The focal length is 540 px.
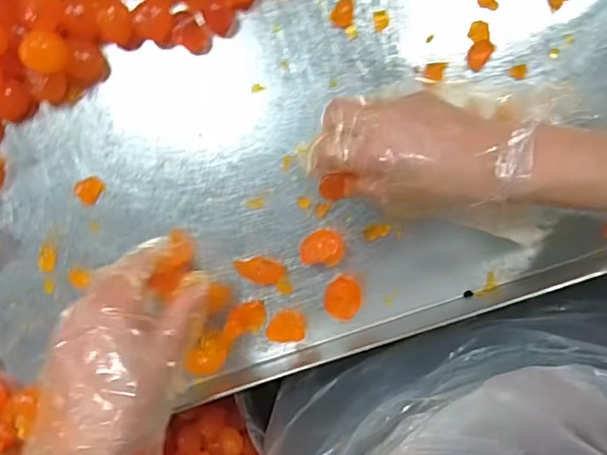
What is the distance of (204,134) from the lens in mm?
407

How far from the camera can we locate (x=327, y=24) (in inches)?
15.30

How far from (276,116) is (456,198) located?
0.520 ft

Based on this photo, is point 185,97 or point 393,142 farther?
point 185,97

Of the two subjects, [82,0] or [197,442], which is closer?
[82,0]

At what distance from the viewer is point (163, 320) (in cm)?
33.6

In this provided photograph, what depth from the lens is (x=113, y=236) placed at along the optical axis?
41.5 cm

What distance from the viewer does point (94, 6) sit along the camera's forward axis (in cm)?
38.5

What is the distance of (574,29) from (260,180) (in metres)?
0.244

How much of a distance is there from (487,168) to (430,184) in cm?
3.2

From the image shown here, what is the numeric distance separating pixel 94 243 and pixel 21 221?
0.062m

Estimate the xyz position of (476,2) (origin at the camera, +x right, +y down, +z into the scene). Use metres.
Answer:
(0.119, -0.155, 0.368)

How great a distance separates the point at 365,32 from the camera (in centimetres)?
38.6

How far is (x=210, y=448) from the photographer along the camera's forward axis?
1.916 ft

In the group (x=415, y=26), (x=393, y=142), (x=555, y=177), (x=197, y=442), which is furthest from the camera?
(x=197, y=442)

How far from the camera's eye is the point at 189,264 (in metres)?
0.403

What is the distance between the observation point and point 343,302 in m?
0.387

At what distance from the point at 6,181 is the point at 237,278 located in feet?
0.647

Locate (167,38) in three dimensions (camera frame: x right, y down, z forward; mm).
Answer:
(-100, -139, 393)

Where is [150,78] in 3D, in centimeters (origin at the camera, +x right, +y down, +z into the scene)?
(-11.6, -11.3, 40.7)

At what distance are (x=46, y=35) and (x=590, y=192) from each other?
36.3cm

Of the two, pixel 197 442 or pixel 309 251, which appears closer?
pixel 309 251

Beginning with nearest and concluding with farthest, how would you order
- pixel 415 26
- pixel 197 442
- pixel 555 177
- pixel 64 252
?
1. pixel 555 177
2. pixel 415 26
3. pixel 64 252
4. pixel 197 442
